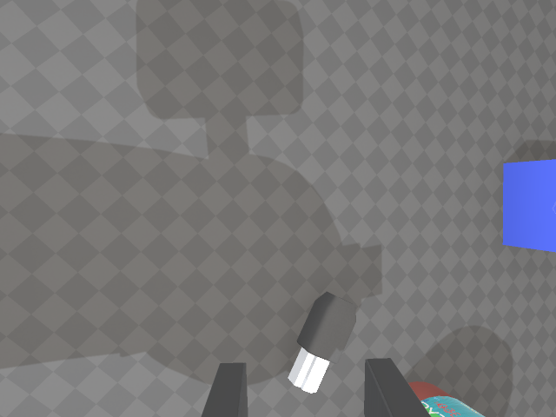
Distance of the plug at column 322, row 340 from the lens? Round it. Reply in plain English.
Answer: The plug at column 322, row 340 sits 6in from the camera.
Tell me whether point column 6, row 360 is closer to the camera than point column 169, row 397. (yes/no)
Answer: Yes
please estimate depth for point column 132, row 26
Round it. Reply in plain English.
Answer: The camera sees point column 132, row 26 at a depth of 5in.
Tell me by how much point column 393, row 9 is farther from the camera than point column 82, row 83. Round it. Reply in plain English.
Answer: Along the optical axis, point column 393, row 9 is offset behind point column 82, row 83 by 2in.
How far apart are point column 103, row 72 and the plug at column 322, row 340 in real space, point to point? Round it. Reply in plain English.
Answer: In the real scene, point column 103, row 72 and the plug at column 322, row 340 are separated by 5in, point to point.
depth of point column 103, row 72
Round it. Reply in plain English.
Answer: From the lens, point column 103, row 72 is about 5in away.
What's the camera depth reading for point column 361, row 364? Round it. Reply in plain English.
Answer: In this image, the depth of point column 361, row 364 is roughly 7in.
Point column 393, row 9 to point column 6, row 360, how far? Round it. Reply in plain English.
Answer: The distance separating point column 393, row 9 and point column 6, row 360 is roughly 8in.
